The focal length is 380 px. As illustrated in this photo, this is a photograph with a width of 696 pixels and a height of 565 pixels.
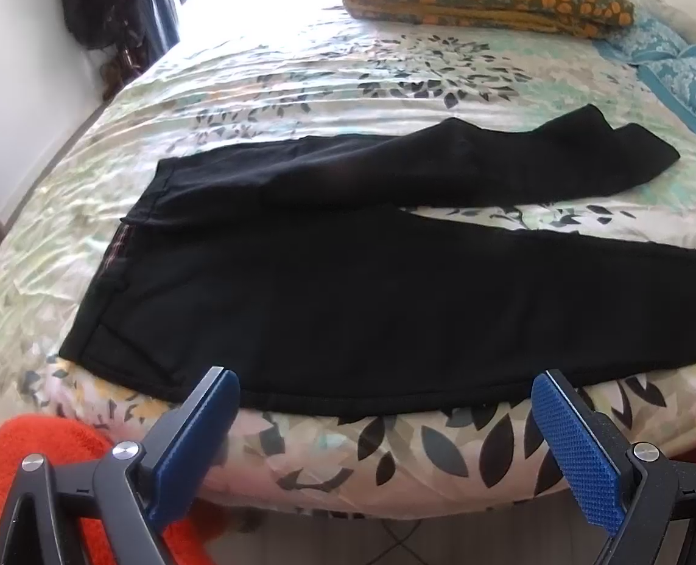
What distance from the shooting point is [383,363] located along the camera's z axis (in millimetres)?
295

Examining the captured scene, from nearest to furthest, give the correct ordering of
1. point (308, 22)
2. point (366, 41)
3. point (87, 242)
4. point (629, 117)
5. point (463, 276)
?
point (463, 276) < point (87, 242) < point (629, 117) < point (366, 41) < point (308, 22)

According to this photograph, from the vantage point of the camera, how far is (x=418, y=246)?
0.361 metres

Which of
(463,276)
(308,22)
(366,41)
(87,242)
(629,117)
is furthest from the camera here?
(308,22)

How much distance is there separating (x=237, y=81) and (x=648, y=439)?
907mm

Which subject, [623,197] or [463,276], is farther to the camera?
[623,197]

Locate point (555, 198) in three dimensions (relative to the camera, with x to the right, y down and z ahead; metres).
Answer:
(0.261, -0.106, 0.416)

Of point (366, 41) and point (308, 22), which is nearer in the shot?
point (366, 41)

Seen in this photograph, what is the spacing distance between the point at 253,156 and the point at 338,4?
1.064 m

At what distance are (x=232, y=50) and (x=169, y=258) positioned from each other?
0.806 m

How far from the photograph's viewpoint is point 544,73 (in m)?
0.685

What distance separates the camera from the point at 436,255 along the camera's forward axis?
0.354 metres

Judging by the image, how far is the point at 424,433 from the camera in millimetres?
264

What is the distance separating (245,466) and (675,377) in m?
0.393

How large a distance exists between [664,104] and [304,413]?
3.348 feet

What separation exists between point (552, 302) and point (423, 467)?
189 millimetres

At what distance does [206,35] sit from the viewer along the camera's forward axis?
3.437 feet

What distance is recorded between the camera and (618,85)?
646 millimetres

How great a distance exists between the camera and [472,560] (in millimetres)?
514

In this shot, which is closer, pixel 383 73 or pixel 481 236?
pixel 481 236

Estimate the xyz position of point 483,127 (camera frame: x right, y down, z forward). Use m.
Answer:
(0.212, -0.248, 0.535)

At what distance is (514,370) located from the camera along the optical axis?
276mm

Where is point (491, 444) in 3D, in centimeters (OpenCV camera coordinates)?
(10.5, 12.5, 25.1)
